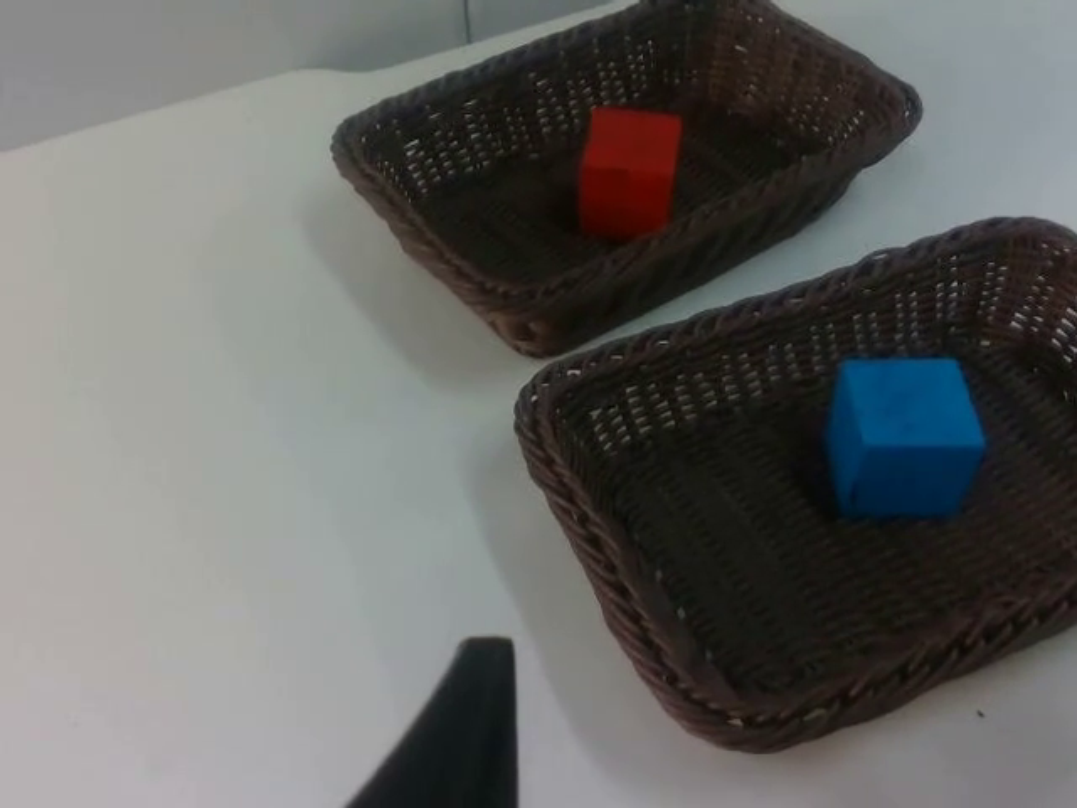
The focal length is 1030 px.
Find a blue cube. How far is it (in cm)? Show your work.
Position in the image: (906, 441)
Edge pixels: (827, 438), (983, 438)
Size in pixels = 983 - 827 = 156 px
Real size ~ 6.7 cm
Distance from the camera = focal length * real size / size in pixels = 1030 * 6.7 / 156 = 44.2 cm
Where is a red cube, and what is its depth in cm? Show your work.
Position in the image: (630, 152)
Edge pixels: (580, 168), (674, 181)
Size in pixels = sqrt((674 - 580)**2 + (181 - 168)**2) = 95 px
Real size ~ 4.9 cm
Distance from the camera = focal length * real size / size in pixels = 1030 * 4.9 / 95 = 53.1 cm
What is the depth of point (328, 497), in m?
0.490
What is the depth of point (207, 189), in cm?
65.0
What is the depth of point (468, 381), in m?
0.536
